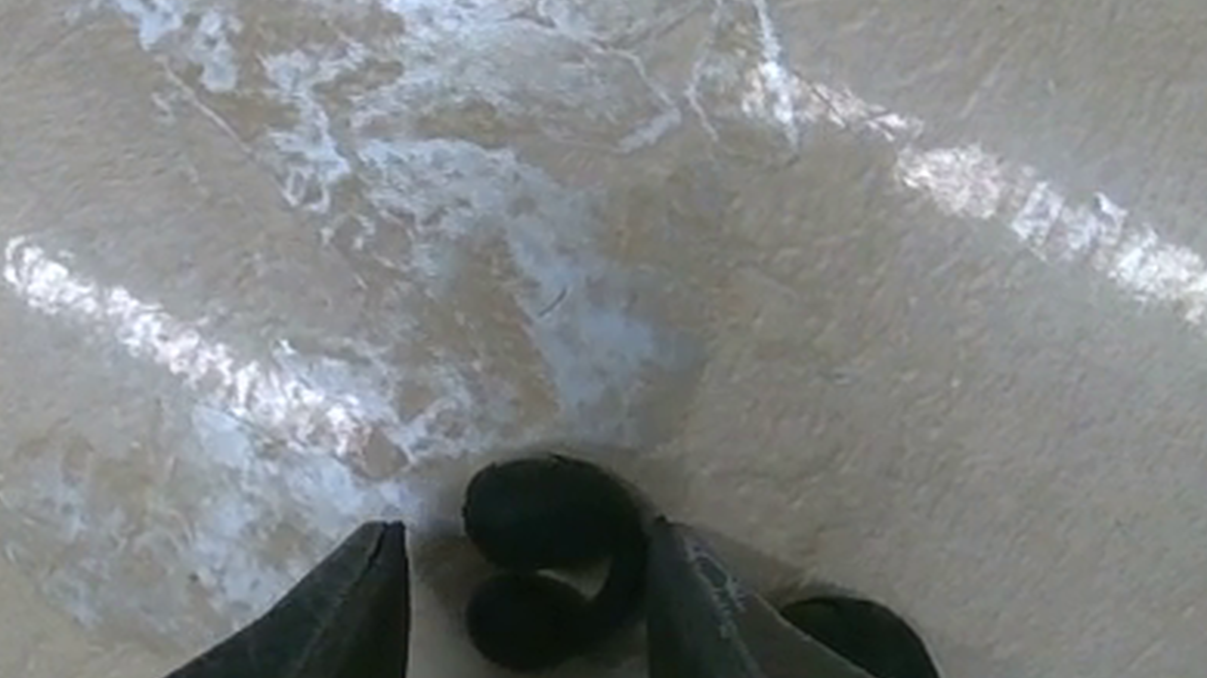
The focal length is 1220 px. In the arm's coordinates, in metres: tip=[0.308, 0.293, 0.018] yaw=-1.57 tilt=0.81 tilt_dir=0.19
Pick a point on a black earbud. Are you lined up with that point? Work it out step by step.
Black earbud: pixel (543, 515)
Where the gripper would land if lowered vertically: (523, 549)
Gap right in the picture ≈ 0.003 m
Gap up in the picture ≈ 0.005 m
Picture right, in the arm's axes = (cos(yaw), sin(yaw)) = (cos(-1.57), sin(-1.57)) = (0.001, -1.000)
Picture up, in the arm's axes = (-sin(yaw), cos(yaw)) = (1.000, 0.001)
Move = gap right * picture right + gap up * picture up = 0.003 * (0.001, -1.000) + 0.005 * (1.000, 0.001) = (0.005, -0.003) m
Target = tip + move = (0.308, 0.293) + (0.005, -0.003) = (0.313, 0.290) m
Length of the move = sqrt(0.005^2 + (-0.003)^2) = 0.006 m
Lined up (within 0.02 m)? 0.006 < 0.02, so yes
